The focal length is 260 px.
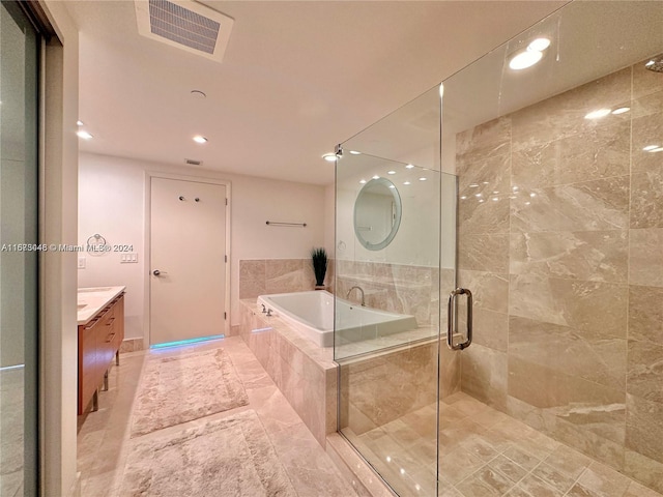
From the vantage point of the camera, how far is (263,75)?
1544 millimetres

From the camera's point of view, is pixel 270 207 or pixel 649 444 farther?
pixel 270 207

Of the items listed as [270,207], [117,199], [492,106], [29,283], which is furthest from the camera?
[270,207]

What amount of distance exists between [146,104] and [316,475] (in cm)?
266

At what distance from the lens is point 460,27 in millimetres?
1202

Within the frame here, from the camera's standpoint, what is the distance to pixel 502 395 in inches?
77.5

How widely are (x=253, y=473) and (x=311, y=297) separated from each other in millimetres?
2272

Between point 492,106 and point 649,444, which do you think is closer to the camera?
point 649,444

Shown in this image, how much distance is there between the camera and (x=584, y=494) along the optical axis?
1.32m

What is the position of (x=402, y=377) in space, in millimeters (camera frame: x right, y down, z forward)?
(515, 937, 1880)

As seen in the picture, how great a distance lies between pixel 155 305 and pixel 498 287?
3.66 metres

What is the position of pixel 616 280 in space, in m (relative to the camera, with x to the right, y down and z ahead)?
(1.61, 0.18, 1.46)

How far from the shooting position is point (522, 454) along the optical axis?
1.58 metres

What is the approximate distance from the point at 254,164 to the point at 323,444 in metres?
2.93

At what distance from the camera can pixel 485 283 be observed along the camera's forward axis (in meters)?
2.08

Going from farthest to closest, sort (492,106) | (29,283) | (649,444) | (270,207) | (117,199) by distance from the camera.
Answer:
(270,207)
(117,199)
(492,106)
(649,444)
(29,283)

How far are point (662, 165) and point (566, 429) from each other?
1.62m

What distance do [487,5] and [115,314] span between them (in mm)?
3324

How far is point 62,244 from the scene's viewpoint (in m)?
1.10

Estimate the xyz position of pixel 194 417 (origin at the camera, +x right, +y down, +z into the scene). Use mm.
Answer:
(-1006, 1242, 1897)

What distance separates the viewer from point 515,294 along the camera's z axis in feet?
6.26

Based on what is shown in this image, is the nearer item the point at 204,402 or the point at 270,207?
the point at 204,402

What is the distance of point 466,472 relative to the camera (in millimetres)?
1453
